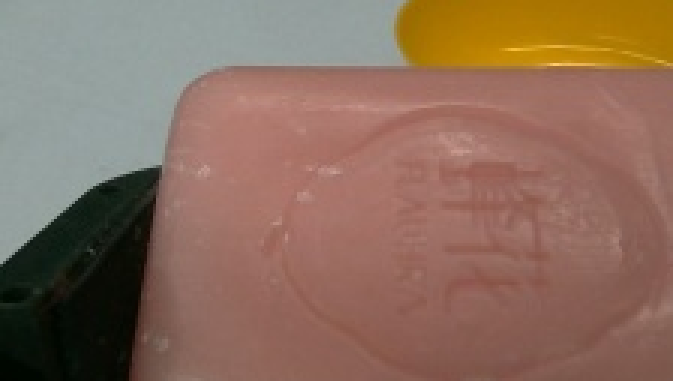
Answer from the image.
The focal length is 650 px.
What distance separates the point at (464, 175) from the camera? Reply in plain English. Measured from the camera, the point at (464, 175) is 79 mm away.
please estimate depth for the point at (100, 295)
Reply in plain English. The point at (100, 295) has a depth from the camera of 77 mm.
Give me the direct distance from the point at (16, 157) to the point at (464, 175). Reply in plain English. Between the point at (16, 157) and the point at (464, 175), the distance is 281 mm.
